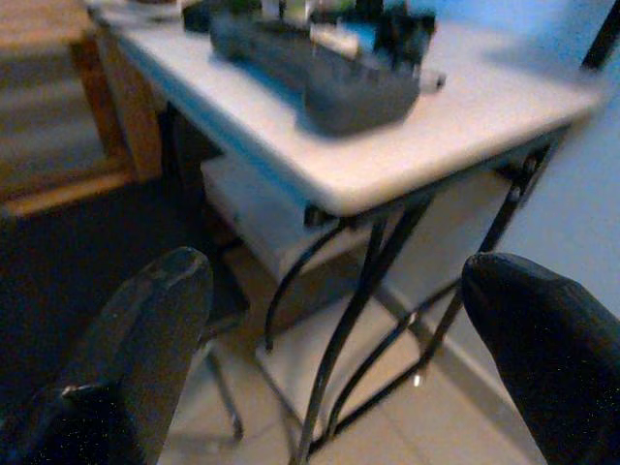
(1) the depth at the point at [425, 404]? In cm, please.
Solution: 84.4 cm.
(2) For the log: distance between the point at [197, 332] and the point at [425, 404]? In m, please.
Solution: 0.875 m.
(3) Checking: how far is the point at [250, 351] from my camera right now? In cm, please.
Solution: 89.7 cm.
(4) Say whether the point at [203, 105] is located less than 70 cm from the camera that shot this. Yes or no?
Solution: Yes.
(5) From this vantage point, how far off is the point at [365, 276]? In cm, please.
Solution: 44.5 cm.
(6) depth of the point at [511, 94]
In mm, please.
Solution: 360 mm.
